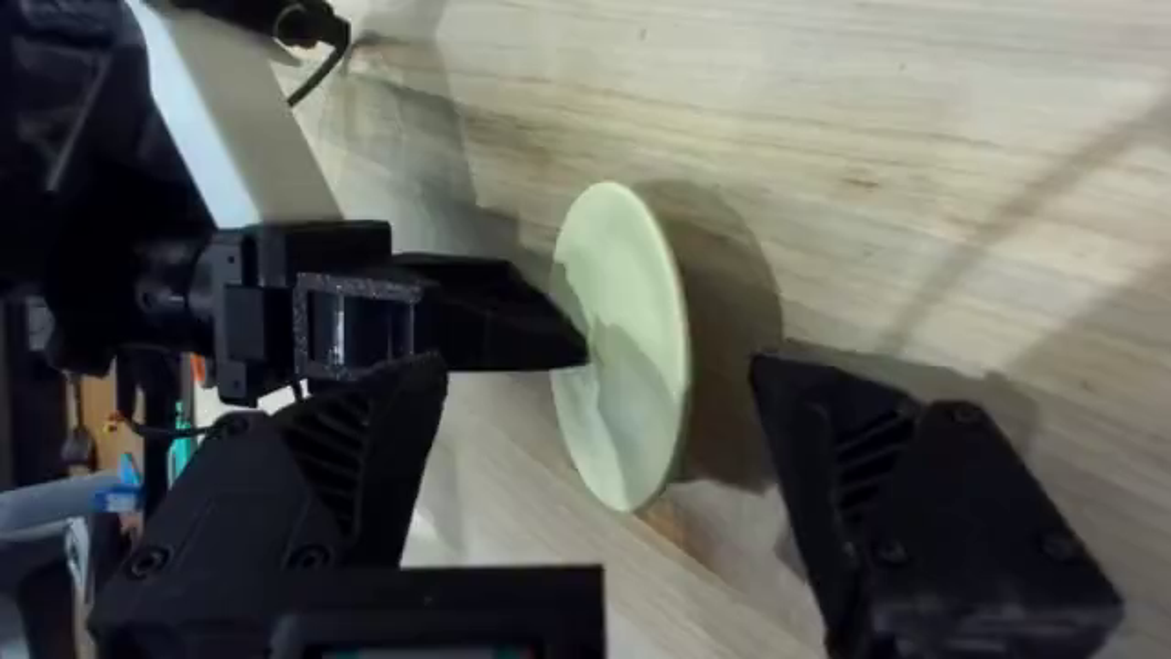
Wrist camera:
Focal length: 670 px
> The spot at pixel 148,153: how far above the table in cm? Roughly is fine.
About 12 centimetres.
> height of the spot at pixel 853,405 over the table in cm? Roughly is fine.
About 5 centimetres.
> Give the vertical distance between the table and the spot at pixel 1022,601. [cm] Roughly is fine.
About 8 centimetres.
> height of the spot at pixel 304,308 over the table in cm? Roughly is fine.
About 10 centimetres.
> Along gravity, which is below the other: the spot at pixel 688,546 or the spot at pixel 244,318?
The spot at pixel 688,546.
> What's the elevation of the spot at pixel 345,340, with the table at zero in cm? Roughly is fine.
About 9 centimetres.
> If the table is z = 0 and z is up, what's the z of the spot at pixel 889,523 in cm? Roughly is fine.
About 8 centimetres.
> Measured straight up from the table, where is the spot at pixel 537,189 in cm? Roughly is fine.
About 0 centimetres.
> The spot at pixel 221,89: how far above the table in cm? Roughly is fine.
About 10 centimetres.
